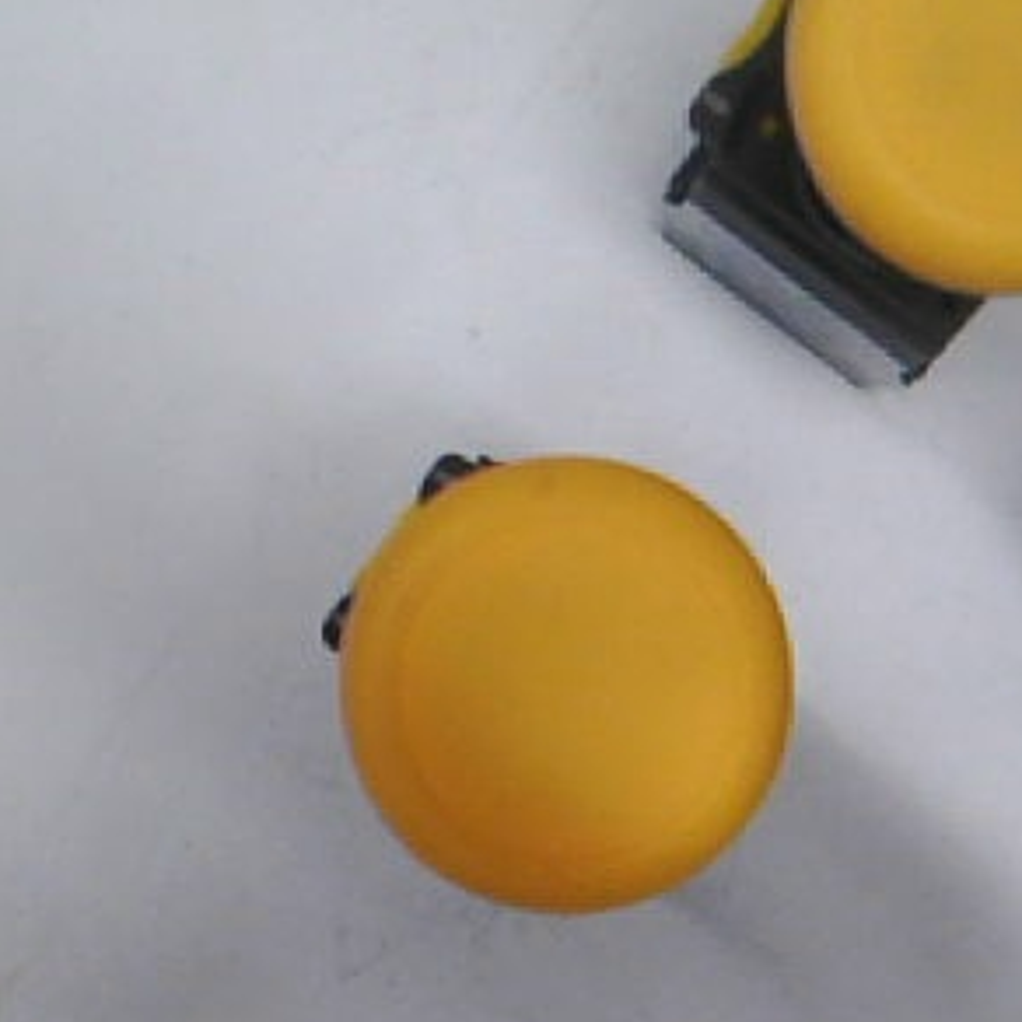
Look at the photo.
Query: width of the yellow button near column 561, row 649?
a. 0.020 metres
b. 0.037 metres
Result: b
